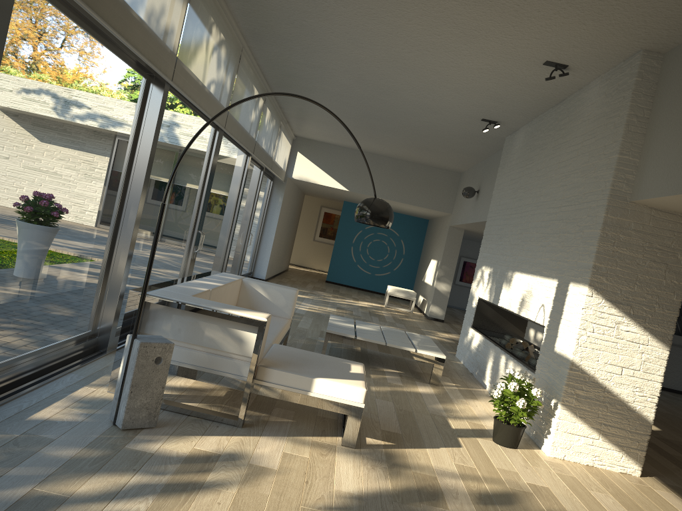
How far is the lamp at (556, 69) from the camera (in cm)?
498.6
